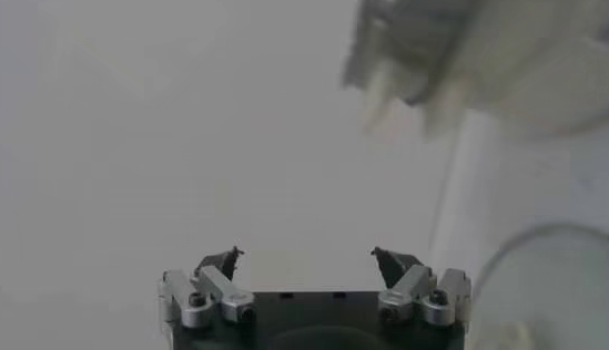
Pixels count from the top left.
Where along the depth axis is point [12, 327], counting from the camera?
A) 92 centimetres
B) 35 centimetres
C) 150 centimetres
D) 57 centimetres
Answer: D) 57 centimetres
From this vantage point, how far off is point [478, 339]?
A) 41 centimetres
B) 74 centimetres
Answer: A) 41 centimetres
distance point [478, 339] and point [2, 123]
A) 36 centimetres
B) 9 centimetres
C) 75 centimetres
D) 18 centimetres
Answer: C) 75 centimetres
Estimate the camera's range to point [2, 123].
A) 57 centimetres
B) 30 centimetres
C) 109 centimetres
D) 15 centimetres
Answer: A) 57 centimetres
Estimate the camera's range to point [314, 165].
A) 412 centimetres
B) 217 centimetres
C) 61 centimetres
D) 115 centimetres
Answer: C) 61 centimetres
I'm checking: point [79, 175] further than 100 centimetres from the camera?
A) No
B) Yes
Answer: A) No
